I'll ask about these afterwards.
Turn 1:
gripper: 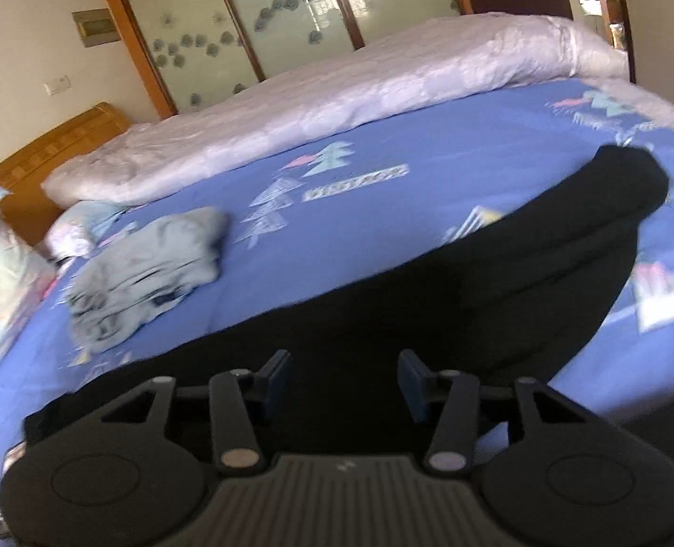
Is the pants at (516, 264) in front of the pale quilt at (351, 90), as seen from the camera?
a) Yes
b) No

a)

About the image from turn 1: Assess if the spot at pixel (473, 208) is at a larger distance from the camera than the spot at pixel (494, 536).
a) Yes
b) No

a)

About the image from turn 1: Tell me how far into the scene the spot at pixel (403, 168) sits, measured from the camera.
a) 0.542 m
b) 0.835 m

a)

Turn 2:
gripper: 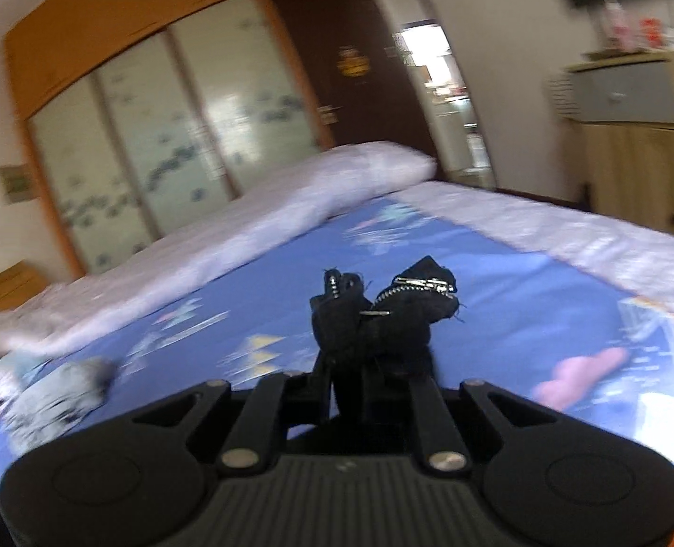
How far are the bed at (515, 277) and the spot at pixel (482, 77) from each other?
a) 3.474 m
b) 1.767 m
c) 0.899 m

b)

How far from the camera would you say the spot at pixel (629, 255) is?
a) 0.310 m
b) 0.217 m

a)

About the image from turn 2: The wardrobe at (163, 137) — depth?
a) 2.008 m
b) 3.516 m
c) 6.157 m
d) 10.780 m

a)

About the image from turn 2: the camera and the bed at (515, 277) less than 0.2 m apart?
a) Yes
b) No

b)

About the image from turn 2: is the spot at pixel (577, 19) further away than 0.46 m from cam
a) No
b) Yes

b)

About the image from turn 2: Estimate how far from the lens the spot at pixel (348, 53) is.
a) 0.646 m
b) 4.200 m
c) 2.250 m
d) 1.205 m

c)

